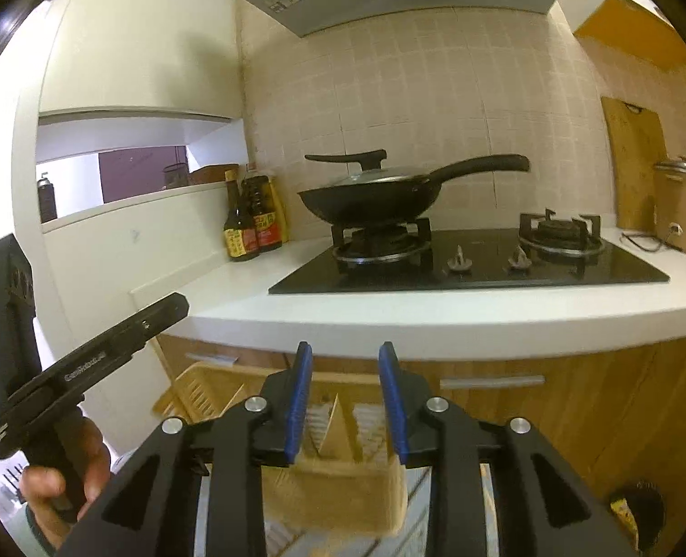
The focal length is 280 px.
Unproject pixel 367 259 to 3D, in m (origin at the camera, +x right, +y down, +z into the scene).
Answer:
(0.049, -0.038, 0.545)

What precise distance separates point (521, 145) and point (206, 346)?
0.969 m

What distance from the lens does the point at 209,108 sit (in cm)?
72.2

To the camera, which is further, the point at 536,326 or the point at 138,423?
the point at 138,423

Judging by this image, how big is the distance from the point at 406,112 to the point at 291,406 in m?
0.881

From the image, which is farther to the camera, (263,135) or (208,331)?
(263,135)

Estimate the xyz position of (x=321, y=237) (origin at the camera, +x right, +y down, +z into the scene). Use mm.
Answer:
(-76, -144, 965)

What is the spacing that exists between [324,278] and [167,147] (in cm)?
121.3

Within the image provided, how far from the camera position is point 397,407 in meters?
0.077

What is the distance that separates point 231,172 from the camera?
0.740 meters

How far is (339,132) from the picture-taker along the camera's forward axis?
0.823m

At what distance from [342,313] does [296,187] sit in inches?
27.77

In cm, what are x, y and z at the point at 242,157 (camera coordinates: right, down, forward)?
(-37.4, -45.3, 92.7)

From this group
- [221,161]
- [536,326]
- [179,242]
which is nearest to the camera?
[536,326]

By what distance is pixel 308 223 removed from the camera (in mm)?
969

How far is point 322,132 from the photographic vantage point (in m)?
0.839

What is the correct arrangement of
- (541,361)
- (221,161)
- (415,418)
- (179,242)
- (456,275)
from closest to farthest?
(415,418)
(541,361)
(456,275)
(179,242)
(221,161)

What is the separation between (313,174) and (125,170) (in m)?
1.337

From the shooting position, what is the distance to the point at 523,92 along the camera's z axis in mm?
574

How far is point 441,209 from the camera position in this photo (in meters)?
0.806

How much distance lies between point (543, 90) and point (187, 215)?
113.5 centimetres

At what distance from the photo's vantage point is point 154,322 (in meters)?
0.144

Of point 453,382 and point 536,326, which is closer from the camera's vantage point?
point 536,326
